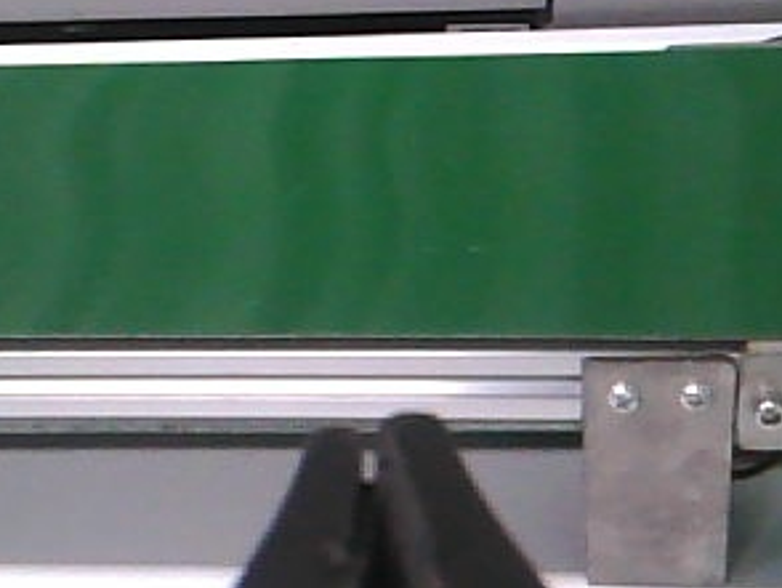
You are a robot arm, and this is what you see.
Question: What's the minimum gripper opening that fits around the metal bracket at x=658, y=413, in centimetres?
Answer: 3.3

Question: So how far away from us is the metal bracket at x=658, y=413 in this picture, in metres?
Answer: 0.300

